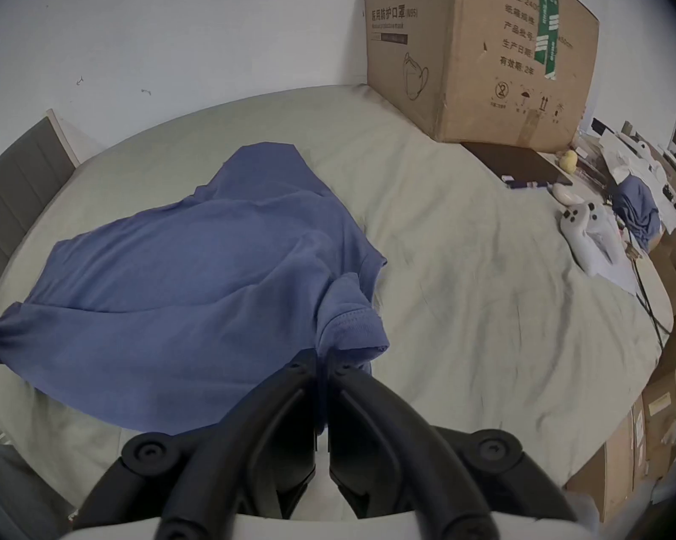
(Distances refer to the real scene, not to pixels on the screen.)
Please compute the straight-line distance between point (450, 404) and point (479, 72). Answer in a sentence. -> The real-world distance between point (450, 404) and point (479, 72) is approximately 54.5 cm.
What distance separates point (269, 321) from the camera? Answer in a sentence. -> The distance from the camera to point (269, 321) comes out to 20.4 cm.
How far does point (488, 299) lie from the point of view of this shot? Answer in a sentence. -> Point (488, 299) is at a depth of 22.7 cm.
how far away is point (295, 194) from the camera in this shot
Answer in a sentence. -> From where the picture was taken, point (295, 194) is about 29.8 cm away.
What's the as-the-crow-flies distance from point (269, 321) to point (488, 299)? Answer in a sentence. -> Between point (269, 321) and point (488, 299), the distance is 22.2 cm.
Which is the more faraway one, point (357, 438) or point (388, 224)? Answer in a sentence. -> Looking at point (357, 438) and point (388, 224), the one further back is point (388, 224).
